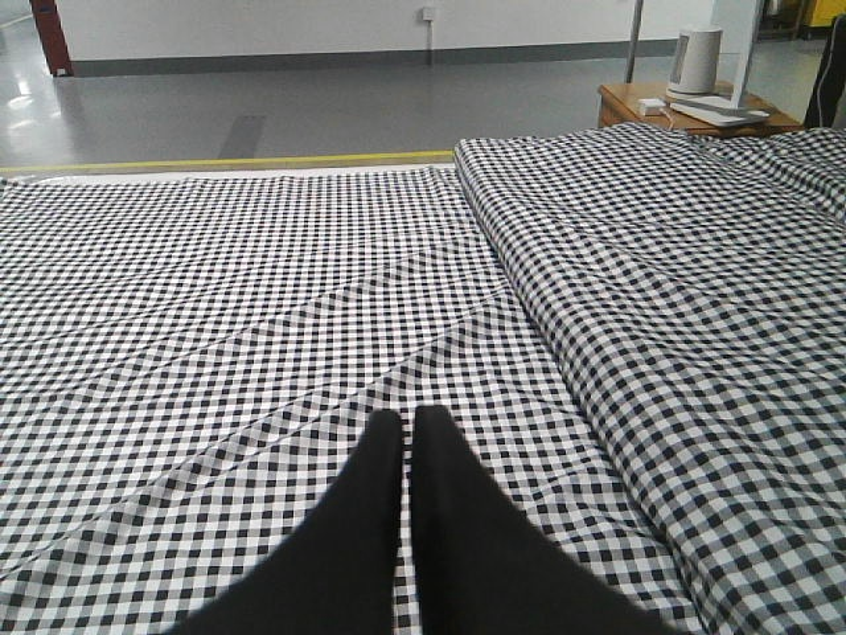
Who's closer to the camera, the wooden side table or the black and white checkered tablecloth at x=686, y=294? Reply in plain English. Between the wooden side table and the black and white checkered tablecloth at x=686, y=294, the one that comes first in depth is the black and white checkered tablecloth.
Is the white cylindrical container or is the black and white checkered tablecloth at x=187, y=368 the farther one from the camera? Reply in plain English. From the camera's viewpoint, the farther of the white cylindrical container and the black and white checkered tablecloth at x=187, y=368 is the white cylindrical container.
